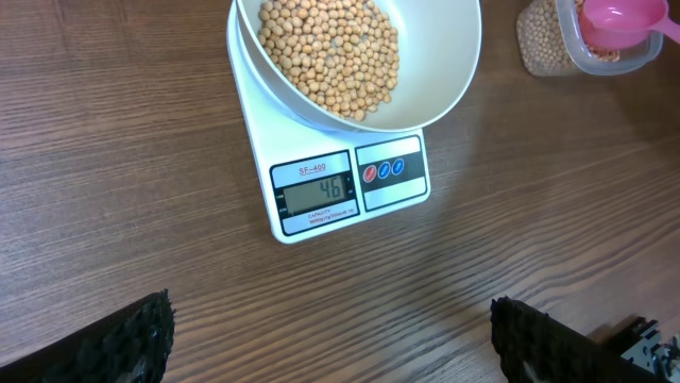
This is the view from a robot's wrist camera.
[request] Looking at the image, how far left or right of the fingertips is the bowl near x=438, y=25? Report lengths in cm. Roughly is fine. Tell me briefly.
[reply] 7 centimeters right, approximately.
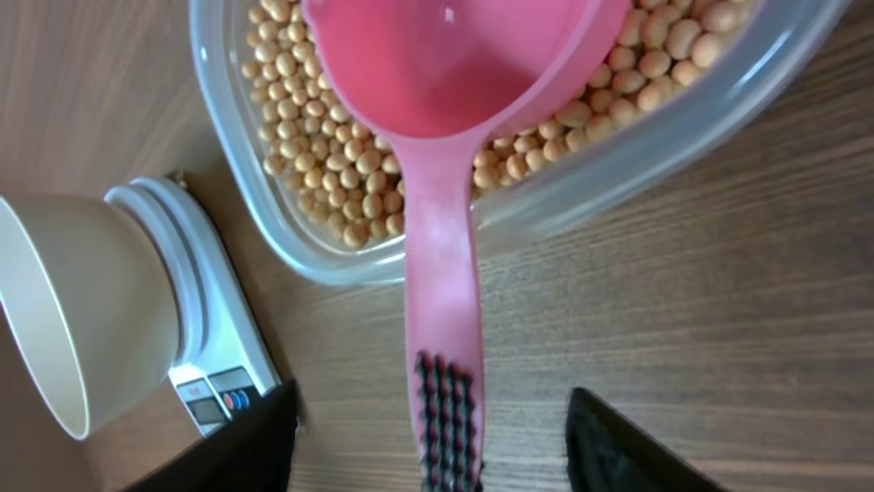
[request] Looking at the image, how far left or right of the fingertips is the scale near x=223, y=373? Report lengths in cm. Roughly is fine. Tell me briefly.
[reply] 15 centimeters left, approximately.
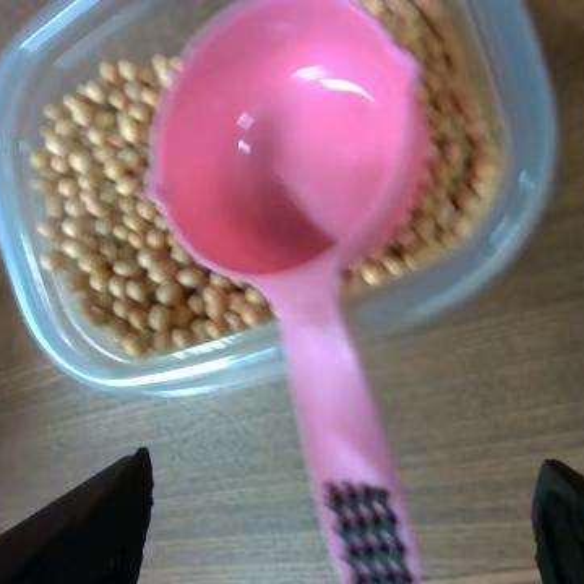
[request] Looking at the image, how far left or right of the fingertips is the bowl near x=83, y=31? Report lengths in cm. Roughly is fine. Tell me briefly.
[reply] 8 centimeters left, approximately.
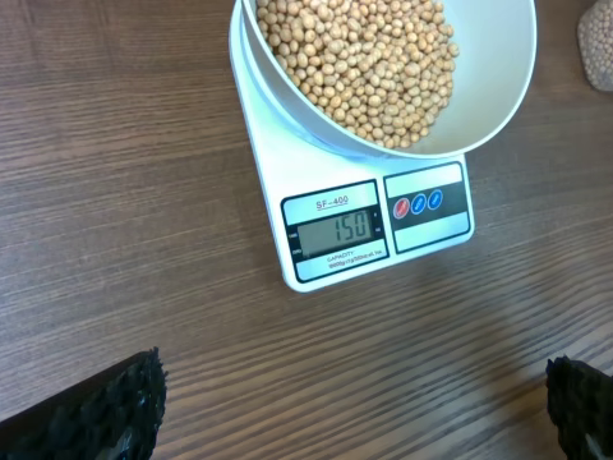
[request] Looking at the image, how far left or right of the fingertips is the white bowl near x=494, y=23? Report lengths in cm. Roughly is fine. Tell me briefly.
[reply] 8 centimeters right, approximately.
